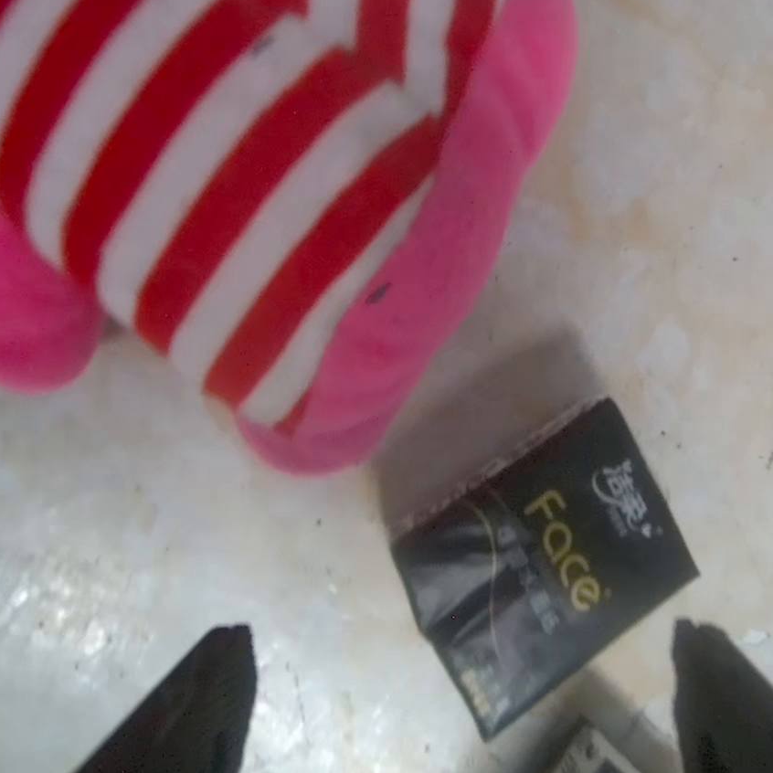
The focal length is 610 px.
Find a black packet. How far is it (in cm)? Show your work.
Pixel: (554, 555)
Edges: (432, 644), (654, 480)
Apparent size = √((654 - 432)² + (644 - 480)²) = 276 px
True size ≈ 6.1 cm
Distance from the camera = focal length × true size / apparent size = 610 × 6.1 / 276 = 13.5 cm
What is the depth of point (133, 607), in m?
0.14
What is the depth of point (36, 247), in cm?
8.2
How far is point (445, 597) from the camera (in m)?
0.13
